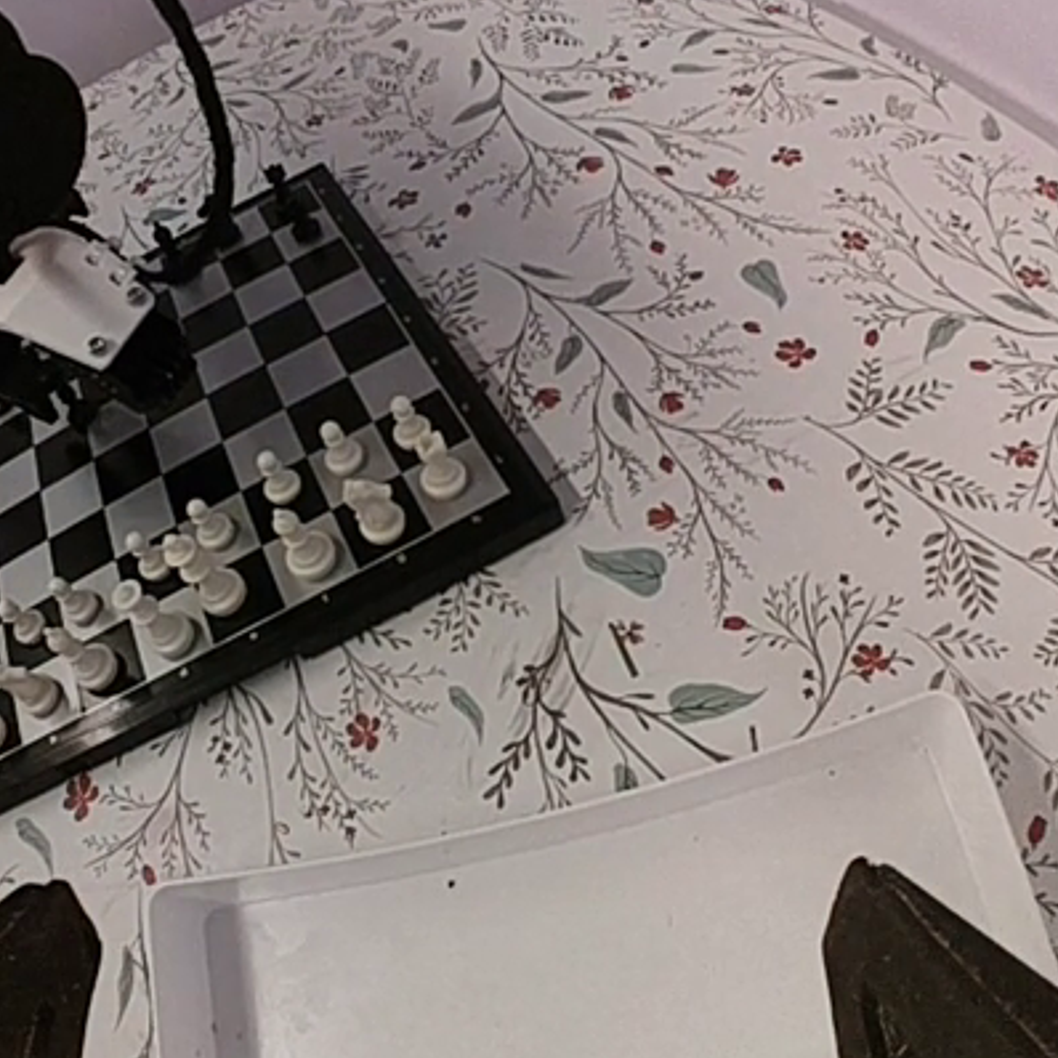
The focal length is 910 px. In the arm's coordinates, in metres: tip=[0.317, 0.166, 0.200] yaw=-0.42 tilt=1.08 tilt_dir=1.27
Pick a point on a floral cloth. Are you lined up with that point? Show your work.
Floral cloth: pixel (897, 416)
Spot straight below the gripper: (590, 997)
Gap right in the image ≈ 0.146 m
Gap up in the image ≈ 0.202 m
Image right, in the arm's axes = (cos(yaw), sin(yaw)) = (cos(-0.42), sin(-0.42)) = (0.913, -0.408)
Image up, in the arm's axes = (-sin(yaw), cos(yaw)) = (0.408, 0.913)
Move = gap right * image right + gap up * image up = 0.146 * (0.913, -0.408) + 0.202 * (0.408, 0.913) = (0.216, 0.125) m
Target = tip + move = (0.317, 0.166) + (0.216, 0.125) = (0.533, 0.291) m
Distance to move = sqrt(0.216^2 + 0.125^2) = 0.250 m
Lined up (within 0.02 m)? 0.250 >= 0.02, so no
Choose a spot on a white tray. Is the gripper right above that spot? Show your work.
White tray: pixel (612, 958)
Spot straight below the gripper: (590, 997)
Gap right in the image ≈ 0.008 m
Gap up in the image ≈ 0.012 m
Image right, in the arm's axes = (cos(yaw), sin(yaw)) = (cos(-0.42), sin(-0.42)) = (0.913, -0.408)
Image up, in the arm's axes = (-sin(yaw), cos(yaw)) = (0.408, 0.913)
Move = gap right * image right + gap up * image up = 0.008 * (0.913, -0.408) + 0.012 * (0.408, 0.913) = (0.012, 0.008) m
Target = tip + move = (0.317, 0.166) + (0.012, 0.008) = (0.329, 0.174) m
Distance to move = sqrt(0.012^2 + 0.008^2) = 0.014 m
Lined up (within 0.02 m)? 0.014 < 0.02, so yes
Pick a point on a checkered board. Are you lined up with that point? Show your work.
Checkered board: pixel (312, 333)
Spot straight below the gripper: (590, 997)
Gap right in the image ≈ -0.102 m
Gap up in the image ≈ 0.288 m
Image right, in the arm's axes = (cos(yaw), sin(yaw)) = (cos(-0.42), sin(-0.42)) = (0.913, -0.408)
Image up, in the arm's axes = (-sin(yaw), cos(yaw)) = (0.408, 0.913)
Move = gap right * image right + gap up * image up = -0.102 * (0.913, -0.408) + 0.288 * (0.408, 0.913) = (0.024, 0.305) m
Target = tip + move = (0.317, 0.166) + (0.024, 0.305) = (0.341, 0.471) m
Distance to move = sqrt(0.024^2 + 0.305^2) = 0.306 m
Lined up (within 0.02 m)? 0.306 >= 0.02, so no
